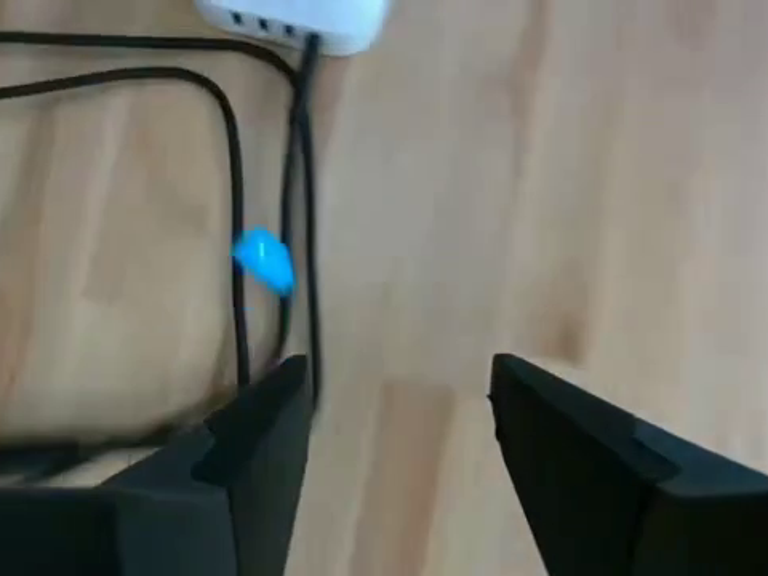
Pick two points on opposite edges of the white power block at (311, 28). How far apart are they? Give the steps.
Actual size ≈ 7.0 cm
Edge pixels: (221, 28), (380, 28)
Apparent size = 380 − 221 = 159 px
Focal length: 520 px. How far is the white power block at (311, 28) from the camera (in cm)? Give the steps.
Distance from the camera = focal length × actual size ÷ apparent size = 520 × 7.0 ÷ 159 = 22.9 cm
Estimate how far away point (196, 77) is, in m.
0.221
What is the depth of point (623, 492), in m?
0.063
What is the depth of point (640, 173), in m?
0.239
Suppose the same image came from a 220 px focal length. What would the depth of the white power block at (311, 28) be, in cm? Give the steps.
Distance from the camera = focal length × actual size ÷ apparent size = 220 × 7.0 ÷ 159 = 9.7 cm
